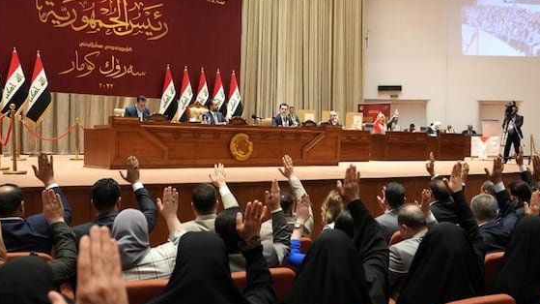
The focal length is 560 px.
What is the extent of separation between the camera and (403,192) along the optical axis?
3.81 meters

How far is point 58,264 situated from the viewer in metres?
2.22

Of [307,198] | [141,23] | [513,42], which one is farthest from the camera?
[513,42]

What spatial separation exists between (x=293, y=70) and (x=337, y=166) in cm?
644

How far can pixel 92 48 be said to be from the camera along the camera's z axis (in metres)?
10.7

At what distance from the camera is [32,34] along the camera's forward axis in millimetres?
10001

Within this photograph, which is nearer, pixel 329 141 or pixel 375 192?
pixel 375 192

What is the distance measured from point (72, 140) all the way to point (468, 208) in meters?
11.2

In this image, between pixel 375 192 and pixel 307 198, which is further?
pixel 375 192

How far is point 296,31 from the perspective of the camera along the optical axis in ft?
49.7

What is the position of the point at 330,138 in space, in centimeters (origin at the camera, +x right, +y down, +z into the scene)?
(100, -21, 918)

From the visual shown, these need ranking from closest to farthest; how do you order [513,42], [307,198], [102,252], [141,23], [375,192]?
[102,252] → [307,198] → [375,192] → [141,23] → [513,42]

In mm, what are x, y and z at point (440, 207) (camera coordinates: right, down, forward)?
(1200, 392, 3925)

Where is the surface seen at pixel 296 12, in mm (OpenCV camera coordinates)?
(708, -3759, 15152)

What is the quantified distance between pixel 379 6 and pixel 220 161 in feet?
34.7

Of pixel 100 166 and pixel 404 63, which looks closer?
pixel 100 166

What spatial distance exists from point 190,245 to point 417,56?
15738 mm

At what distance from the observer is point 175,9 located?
11697mm

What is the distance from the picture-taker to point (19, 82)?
8593 millimetres

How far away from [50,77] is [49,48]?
0.51 metres

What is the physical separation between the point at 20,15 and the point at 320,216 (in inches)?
269

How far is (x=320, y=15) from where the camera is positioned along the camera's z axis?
611 inches

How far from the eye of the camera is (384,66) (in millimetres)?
16658
